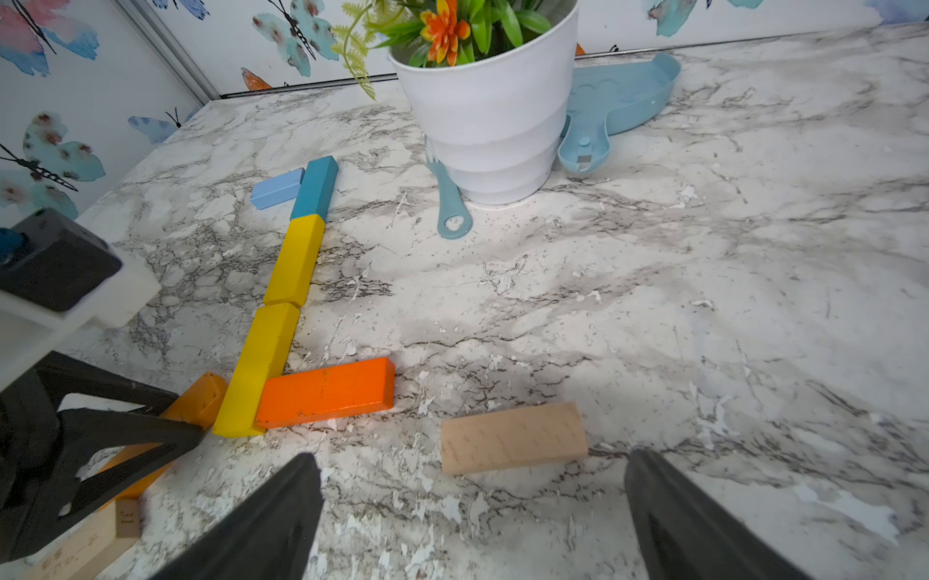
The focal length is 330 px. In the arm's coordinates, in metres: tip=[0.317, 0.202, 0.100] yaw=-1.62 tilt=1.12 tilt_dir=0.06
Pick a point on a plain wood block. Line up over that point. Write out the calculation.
Plain wood block: at (102, 539)
Spot straight below the gripper: (506, 507)
Error right in the picture ≈ -0.239 m
Error up in the picture ≈ -0.014 m
Picture right, in the arm's axes = (cos(yaw), sin(yaw)) = (cos(-1.62), sin(-1.62)) = (-0.049, -0.999)
Picture up, in the arm's axes = (-sin(yaw), cos(yaw)) = (0.999, -0.049)
Move = error right × picture right + error up × picture up = -0.239 × (-0.049, -0.999) + (-0.014) × (0.999, -0.049) = (-0.002, 0.239) m
Target = tip + move = (0.317, 0.202) + (-0.002, 0.239) = (0.315, 0.441) m
Length of the move = √((-0.002)² + 0.239²) = 0.239 m
Lined up before the move (within 0.02 m)? 0.239 ≥ 0.02, so no
